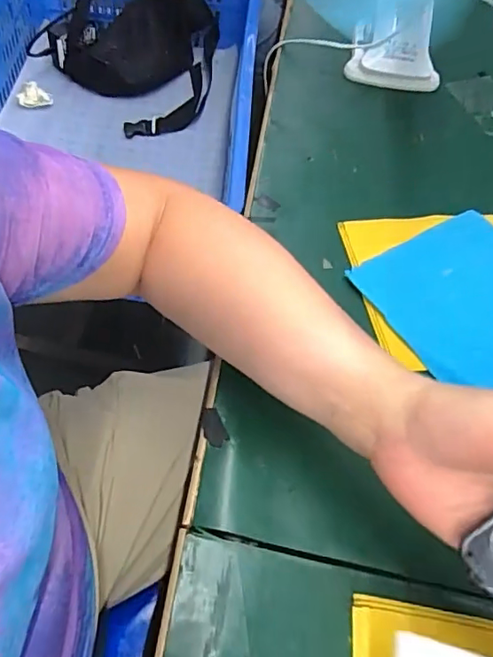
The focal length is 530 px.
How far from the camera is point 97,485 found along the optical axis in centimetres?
49.0

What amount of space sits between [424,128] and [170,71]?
50.8 cm

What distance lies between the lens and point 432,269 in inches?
19.74

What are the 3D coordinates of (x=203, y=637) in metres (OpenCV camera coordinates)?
(-0.028, 0.180, 0.334)

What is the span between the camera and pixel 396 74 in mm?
617

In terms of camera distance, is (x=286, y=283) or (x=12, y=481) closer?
(x=12, y=481)

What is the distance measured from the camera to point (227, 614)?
0.338m

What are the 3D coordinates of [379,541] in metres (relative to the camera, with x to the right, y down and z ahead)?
(0.085, 0.137, 0.380)

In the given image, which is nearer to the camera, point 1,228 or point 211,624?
point 1,228

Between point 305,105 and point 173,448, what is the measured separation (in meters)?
0.394

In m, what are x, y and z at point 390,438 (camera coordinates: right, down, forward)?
(0.074, 0.056, 0.300)

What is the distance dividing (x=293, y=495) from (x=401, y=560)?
3.01 inches

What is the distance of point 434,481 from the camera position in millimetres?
295

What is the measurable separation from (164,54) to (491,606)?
2.968 feet

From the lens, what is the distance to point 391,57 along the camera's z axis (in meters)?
0.610

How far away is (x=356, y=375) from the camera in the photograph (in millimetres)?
310

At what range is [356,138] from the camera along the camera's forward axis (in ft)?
1.865

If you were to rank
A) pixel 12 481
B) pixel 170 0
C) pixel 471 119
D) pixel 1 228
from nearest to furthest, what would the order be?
pixel 1 228 < pixel 12 481 < pixel 471 119 < pixel 170 0

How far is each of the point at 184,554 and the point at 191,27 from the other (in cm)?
87.0

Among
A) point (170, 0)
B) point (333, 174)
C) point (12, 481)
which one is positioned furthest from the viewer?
point (170, 0)

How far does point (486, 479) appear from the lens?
0.293 metres

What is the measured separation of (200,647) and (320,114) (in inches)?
19.76

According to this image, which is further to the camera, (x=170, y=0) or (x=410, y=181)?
(x=170, y=0)
